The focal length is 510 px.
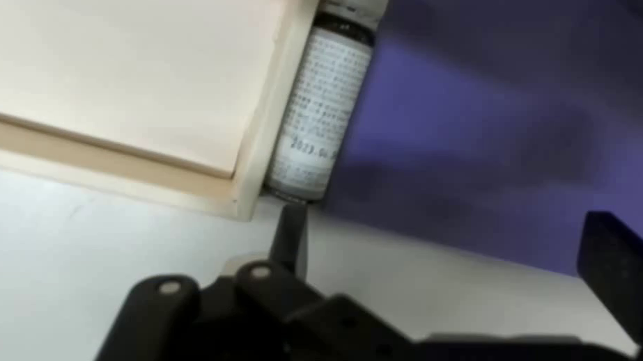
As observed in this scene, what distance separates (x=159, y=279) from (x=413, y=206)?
124 millimetres

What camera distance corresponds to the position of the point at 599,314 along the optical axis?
245mm

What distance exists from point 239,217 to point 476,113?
0.103 metres

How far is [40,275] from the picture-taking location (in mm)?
193

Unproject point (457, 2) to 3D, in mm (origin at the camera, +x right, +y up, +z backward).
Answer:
(52, 68, -191)

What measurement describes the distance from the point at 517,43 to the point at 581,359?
5.66 inches

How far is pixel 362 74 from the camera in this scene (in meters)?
0.175

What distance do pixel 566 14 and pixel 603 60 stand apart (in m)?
0.027

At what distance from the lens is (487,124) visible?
207mm

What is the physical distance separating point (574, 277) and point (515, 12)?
0.417 feet

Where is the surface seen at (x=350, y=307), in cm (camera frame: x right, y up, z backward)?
(0.6, -2.4, -9.6)

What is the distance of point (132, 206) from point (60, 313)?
1.95 inches

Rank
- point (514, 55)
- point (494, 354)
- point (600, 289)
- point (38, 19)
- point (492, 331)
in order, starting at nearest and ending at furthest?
point (494, 354) < point (600, 289) < point (38, 19) < point (514, 55) < point (492, 331)

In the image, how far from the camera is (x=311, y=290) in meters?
0.109

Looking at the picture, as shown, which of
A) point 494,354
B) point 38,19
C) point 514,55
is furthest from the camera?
point 514,55

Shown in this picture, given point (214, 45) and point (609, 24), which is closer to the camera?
point (214, 45)

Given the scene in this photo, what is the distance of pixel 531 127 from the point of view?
211 millimetres

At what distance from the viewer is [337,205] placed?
0.205 metres

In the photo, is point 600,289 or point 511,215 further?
point 511,215

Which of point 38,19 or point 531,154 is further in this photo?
point 531,154

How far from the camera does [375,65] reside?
192 millimetres

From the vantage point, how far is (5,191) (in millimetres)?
183

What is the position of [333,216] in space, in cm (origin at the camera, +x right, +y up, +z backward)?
(0.5, -1.5, -20.6)
